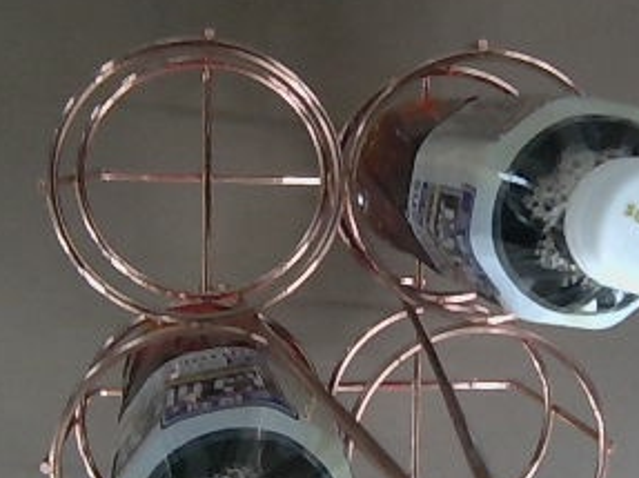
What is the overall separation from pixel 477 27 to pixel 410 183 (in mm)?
155

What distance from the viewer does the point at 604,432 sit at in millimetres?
491

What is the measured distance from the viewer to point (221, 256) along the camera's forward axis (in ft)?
1.573

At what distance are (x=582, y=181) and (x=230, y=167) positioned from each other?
261 millimetres

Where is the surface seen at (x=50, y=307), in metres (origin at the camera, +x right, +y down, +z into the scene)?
(-0.121, 0.031, 0.483)

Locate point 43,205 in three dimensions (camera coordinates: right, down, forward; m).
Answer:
(-0.122, -0.015, 0.475)

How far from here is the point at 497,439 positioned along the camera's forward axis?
0.494 m

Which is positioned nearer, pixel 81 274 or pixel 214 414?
pixel 214 414

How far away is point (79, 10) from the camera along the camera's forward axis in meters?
0.462

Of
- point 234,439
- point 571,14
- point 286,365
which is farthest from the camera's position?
point 571,14

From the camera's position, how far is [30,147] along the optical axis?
0.472 meters

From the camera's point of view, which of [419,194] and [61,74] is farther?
[61,74]

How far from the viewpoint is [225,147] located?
1.548 feet

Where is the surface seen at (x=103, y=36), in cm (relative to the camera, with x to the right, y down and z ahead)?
(-9.3, -8.8, 46.4)

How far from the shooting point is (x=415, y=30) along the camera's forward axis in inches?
18.25

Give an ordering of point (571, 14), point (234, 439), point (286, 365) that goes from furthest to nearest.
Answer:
point (571, 14) → point (286, 365) → point (234, 439)

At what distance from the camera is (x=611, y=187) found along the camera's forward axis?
221 millimetres

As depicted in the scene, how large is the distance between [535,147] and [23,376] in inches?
12.26

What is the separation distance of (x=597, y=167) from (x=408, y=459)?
0.961ft

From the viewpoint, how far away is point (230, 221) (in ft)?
1.564

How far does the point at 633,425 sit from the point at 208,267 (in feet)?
0.717

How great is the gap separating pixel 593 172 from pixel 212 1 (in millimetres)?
269
